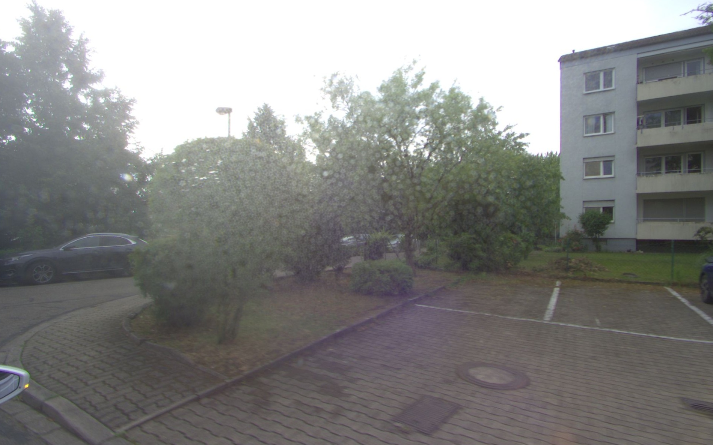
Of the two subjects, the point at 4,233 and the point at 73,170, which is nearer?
the point at 73,170

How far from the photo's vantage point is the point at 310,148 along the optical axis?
37.3ft

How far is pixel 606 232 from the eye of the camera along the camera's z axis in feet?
78.6

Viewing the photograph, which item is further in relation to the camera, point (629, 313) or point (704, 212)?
point (704, 212)

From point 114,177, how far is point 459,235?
45.3 feet

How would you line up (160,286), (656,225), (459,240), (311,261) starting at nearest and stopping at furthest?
(160,286) < (311,261) < (459,240) < (656,225)

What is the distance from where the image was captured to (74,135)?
1833cm

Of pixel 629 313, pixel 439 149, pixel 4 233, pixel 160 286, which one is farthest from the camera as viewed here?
pixel 4 233

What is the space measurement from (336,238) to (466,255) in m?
4.93

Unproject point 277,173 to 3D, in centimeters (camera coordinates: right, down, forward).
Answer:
(-86, -51, 401)

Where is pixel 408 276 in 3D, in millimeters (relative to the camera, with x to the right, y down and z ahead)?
(1189, 1209, 8468)

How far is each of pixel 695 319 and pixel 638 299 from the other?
177 centimetres

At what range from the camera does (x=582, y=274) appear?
11.2 meters

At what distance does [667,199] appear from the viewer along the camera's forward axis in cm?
2332

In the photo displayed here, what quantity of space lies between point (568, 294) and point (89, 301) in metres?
11.3

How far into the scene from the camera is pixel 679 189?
858 inches

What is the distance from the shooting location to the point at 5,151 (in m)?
13.6

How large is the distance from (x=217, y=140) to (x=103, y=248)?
10.5 m

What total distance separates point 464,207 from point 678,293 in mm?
5964

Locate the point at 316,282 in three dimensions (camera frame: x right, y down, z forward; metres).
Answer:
(-1.15, 1.66, 10.59)

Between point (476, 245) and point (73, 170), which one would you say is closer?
point (476, 245)

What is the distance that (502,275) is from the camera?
12103 millimetres

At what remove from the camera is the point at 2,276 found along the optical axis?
10214 millimetres
